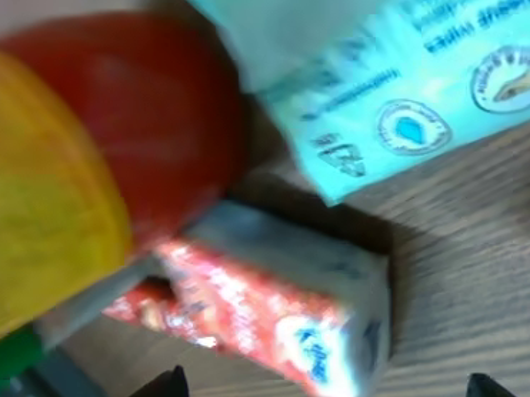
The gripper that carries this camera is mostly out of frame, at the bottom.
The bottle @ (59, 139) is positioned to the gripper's left.
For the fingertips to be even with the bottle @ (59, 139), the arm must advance 1.7 cm.
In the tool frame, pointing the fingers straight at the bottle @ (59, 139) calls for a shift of 5.2 cm to the left and 4.9 cm up.
